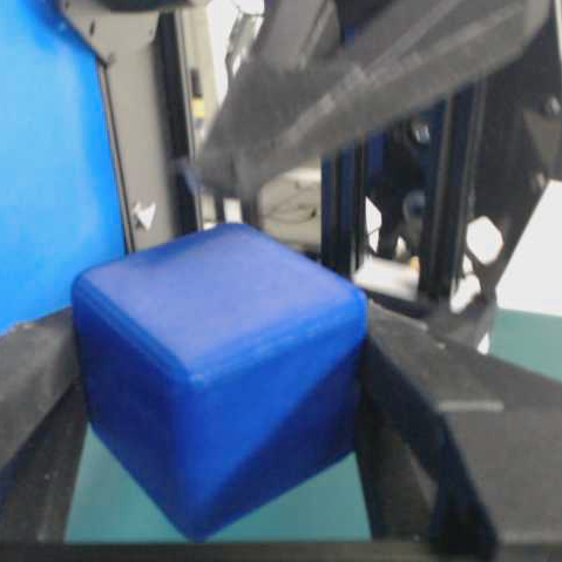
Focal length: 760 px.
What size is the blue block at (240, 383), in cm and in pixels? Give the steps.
True span ~ 5.0 cm
Edges: (162, 247), (298, 482)
Span in the image = sqrt((298 - 162)**2 + (482 - 247)**2) = 272 px
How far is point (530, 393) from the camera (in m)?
0.094
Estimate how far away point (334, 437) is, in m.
0.138
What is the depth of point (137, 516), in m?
0.590
